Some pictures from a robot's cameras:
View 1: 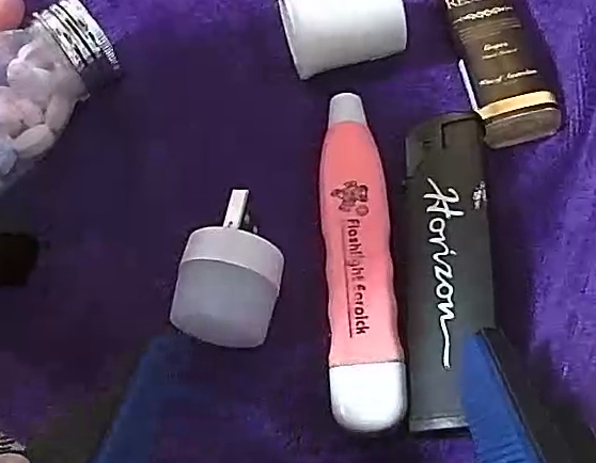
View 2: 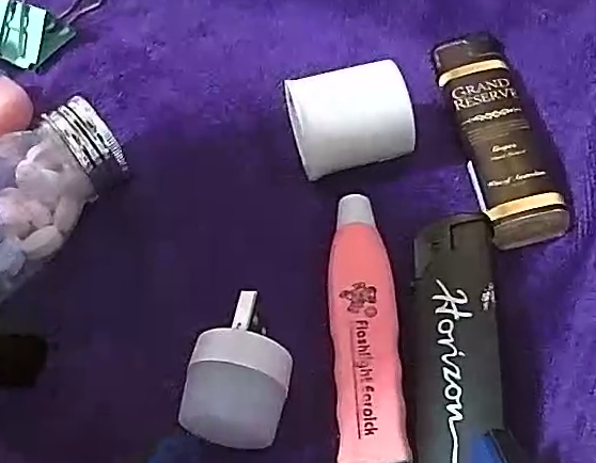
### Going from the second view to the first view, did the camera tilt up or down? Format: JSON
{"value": "down"}

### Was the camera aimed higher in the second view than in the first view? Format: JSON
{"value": "yes"}

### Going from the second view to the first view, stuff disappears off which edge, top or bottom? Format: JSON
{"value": "top"}

